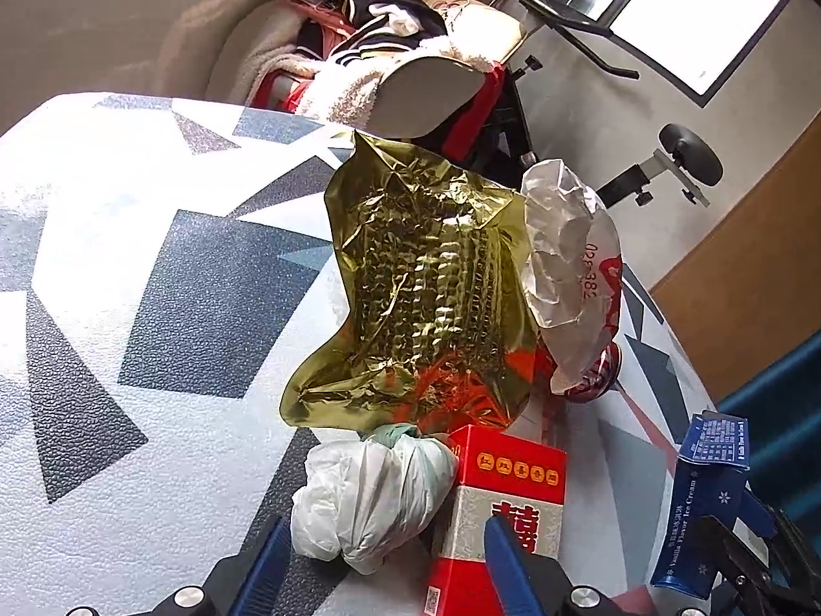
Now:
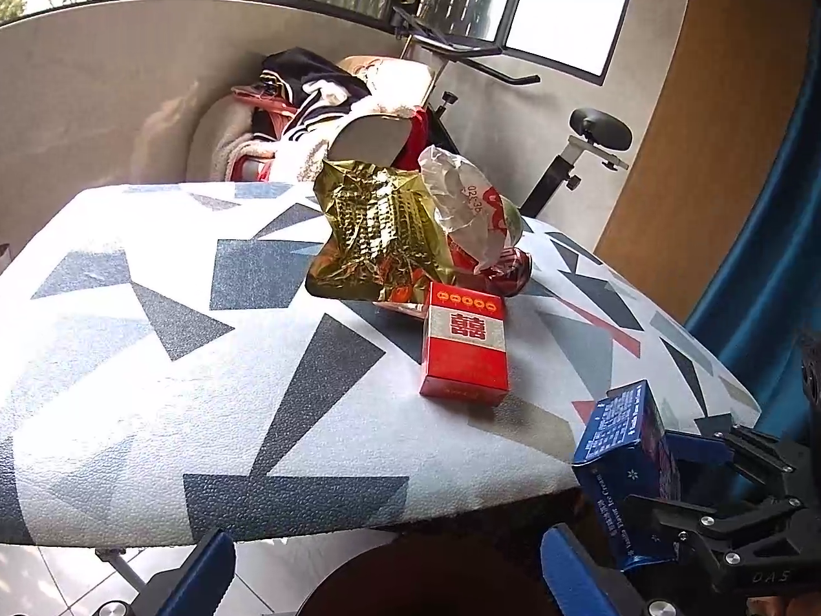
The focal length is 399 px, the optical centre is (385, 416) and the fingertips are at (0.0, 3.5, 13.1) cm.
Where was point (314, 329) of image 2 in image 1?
[277, 463]
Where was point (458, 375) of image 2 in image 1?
out of view
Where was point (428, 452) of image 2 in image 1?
out of view
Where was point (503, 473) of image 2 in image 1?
out of view
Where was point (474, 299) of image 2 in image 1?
[532, 465]
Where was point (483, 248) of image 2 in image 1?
[584, 359]
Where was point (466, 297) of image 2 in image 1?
[521, 461]
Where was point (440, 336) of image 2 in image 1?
[469, 556]
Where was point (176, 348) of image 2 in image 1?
[57, 472]
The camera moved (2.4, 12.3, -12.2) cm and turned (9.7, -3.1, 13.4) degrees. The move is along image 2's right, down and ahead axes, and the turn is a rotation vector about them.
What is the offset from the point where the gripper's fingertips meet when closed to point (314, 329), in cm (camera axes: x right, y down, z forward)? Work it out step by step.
In image 1: (277, 463)
Lens distortion: small
Corrected for the turn = (277, 463) rotated by (-9.7, 3.1, -13.4) degrees = (318, 554)
Disparity in y = 554 - 329 = 225 px
Pixels from centre = 554 - 416 = 138 px
Depth = (focal length * move down - pixels from centre * move ahead) / disparity = (399 * 12.3 - 138 * (-12.2)) / 225 = (4907.7 - (-1683.6)) / 225 = 6591.3 / 225 = 29.3 cm
Right of the camera: about -5.4 cm
Down from the camera: about -6.6 cm
From the fingertips = (right, down, depth) - fingertips = (-5.4, -6.6, 29.3) - (0.0, 3.5, 13.1) = (-5.4, -10.1, 16.2) cm
Between the fingers? no
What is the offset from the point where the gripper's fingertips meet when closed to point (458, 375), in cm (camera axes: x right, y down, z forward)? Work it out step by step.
In image 1: out of view, so can't triangulate
Estimated depth: about 24.8 cm
Right of the camera = (x - centre x) * depth / focal length = (458 - 385) * 24.8 / 399 = 4.5 cm
Down from the camera = (y - centre y) * depth / focal length = (375 - 416) * 24.8 / 399 = -2.5 cm
From the fingertips = (right, down, depth) - fingertips = (4.5, -2.5, 24.8) - (0.0, 3.5, 13.1) = (4.5, -6.0, 11.7) cm
Between the fingers? no
